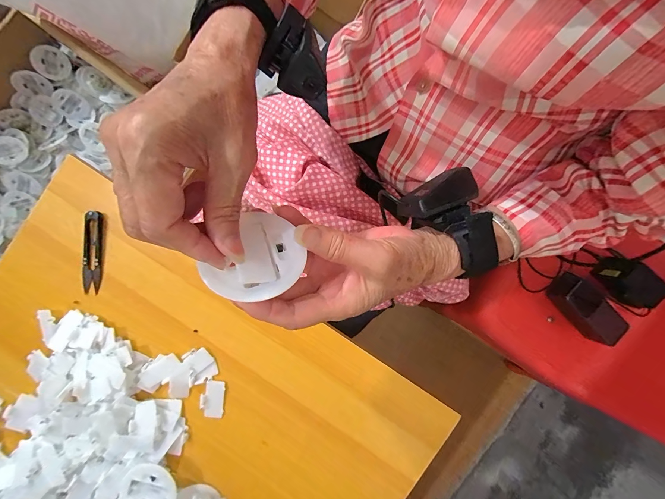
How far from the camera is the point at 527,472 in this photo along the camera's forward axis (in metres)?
0.720

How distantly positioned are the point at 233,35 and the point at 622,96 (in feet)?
0.683

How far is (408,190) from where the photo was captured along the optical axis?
36.3cm

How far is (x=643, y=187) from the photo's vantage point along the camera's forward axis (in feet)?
0.663

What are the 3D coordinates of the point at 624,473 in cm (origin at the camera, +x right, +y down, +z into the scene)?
(57.1, 43.8, 56.9)

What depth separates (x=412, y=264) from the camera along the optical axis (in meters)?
0.205

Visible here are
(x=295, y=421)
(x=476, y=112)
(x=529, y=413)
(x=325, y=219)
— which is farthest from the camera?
(x=529, y=413)

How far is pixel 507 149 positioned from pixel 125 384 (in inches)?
19.54

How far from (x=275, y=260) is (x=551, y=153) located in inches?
11.26

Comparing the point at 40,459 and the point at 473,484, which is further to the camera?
the point at 473,484

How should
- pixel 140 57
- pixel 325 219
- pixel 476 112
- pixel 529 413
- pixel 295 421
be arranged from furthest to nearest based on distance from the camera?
pixel 529 413 > pixel 140 57 > pixel 295 421 > pixel 325 219 > pixel 476 112

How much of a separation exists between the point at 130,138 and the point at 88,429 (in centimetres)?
38.5

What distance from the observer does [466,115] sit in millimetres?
276

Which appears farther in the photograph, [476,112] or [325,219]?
[325,219]

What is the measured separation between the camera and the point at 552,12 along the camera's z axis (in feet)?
0.493

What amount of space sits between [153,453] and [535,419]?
2.956 feet

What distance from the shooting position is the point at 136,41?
0.630 m

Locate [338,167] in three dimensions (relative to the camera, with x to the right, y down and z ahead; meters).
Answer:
(0.008, -0.102, 0.364)

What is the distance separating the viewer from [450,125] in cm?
28.8

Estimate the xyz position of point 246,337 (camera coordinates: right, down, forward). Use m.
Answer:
(-0.109, 0.113, 0.374)

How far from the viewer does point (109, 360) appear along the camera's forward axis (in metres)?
0.347

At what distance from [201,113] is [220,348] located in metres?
0.306

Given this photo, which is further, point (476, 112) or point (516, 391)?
point (516, 391)
